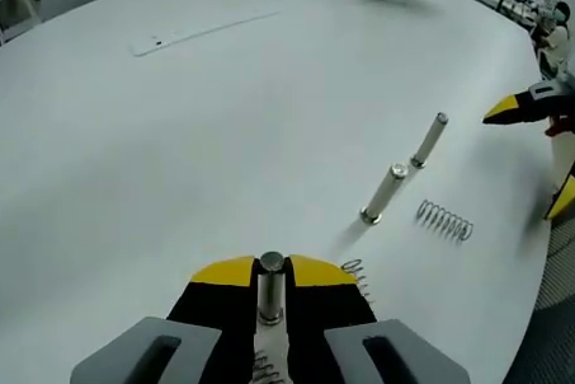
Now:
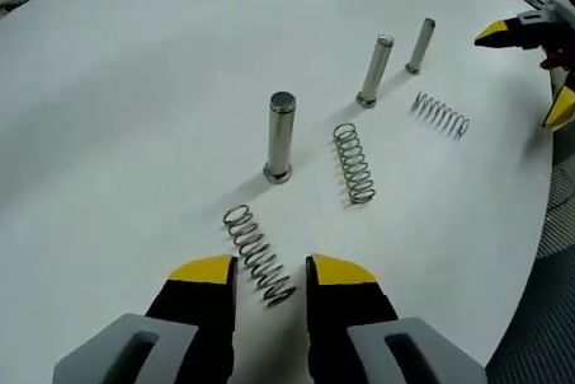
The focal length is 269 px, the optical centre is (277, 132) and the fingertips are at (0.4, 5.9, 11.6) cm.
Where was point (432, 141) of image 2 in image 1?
[435, 249]
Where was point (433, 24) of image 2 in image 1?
[445, 122]
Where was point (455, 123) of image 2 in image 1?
[458, 229]
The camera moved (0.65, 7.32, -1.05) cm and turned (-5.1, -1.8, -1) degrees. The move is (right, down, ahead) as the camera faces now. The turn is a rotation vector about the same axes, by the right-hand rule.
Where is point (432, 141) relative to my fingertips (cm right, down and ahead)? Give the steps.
Same point in image 1: (435, 249)
Lens distortion: too large to triangulate
Estimated depth ≈ 18.2 cm
Right of the camera ≈ 11.9 cm
Down from the camera ≈ 0.7 cm
From the fingertips = (right, down, depth) − fingertips = (11.9, 0.7, 18.2) − (0.4, 5.9, 11.6) = (11.5, -5.2, 6.6) cm
Between the fingers? no
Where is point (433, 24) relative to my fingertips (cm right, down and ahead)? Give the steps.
Same point in image 1: (445, 122)
Lens distortion: too large to triangulate
Estimated depth ≈ 19.9 cm
Right of the camera ≈ 14.1 cm
Down from the camera ≈ -9.7 cm
From the fingertips = (right, down, depth) − fingertips = (14.1, -9.7, 19.9) − (0.4, 5.9, 11.6) = (13.7, -15.6, 8.3) cm
Between the fingers? no
